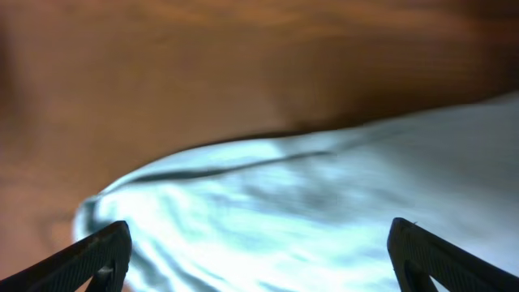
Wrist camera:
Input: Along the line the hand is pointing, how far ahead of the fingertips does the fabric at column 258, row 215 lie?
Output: 0.085 m
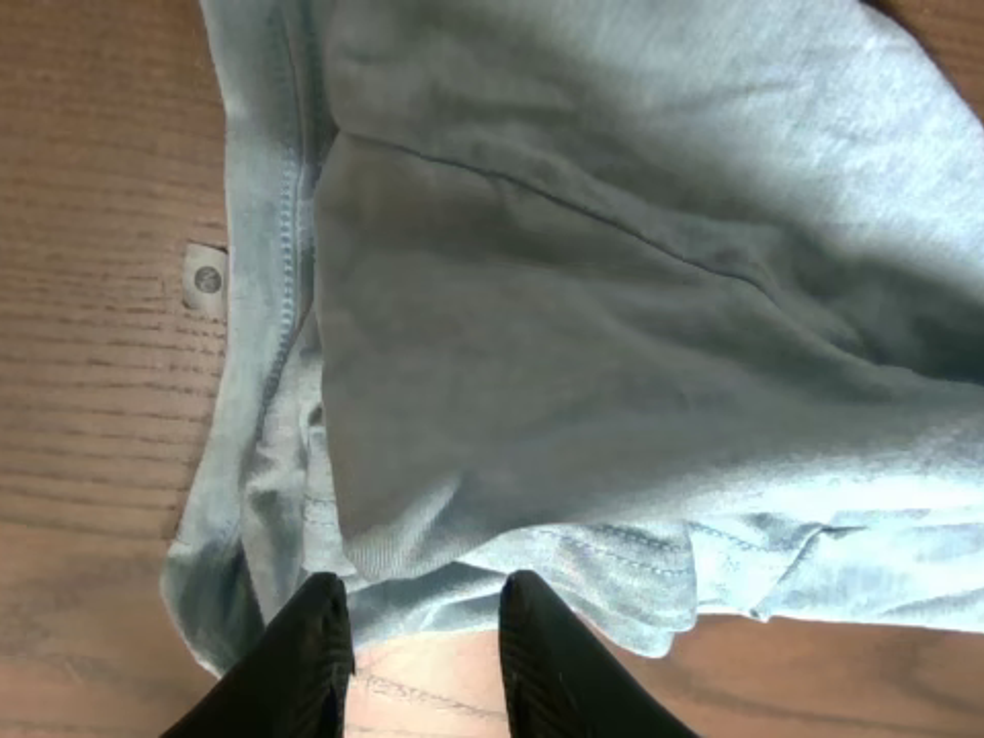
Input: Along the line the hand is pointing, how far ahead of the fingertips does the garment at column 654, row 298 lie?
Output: 0.078 m
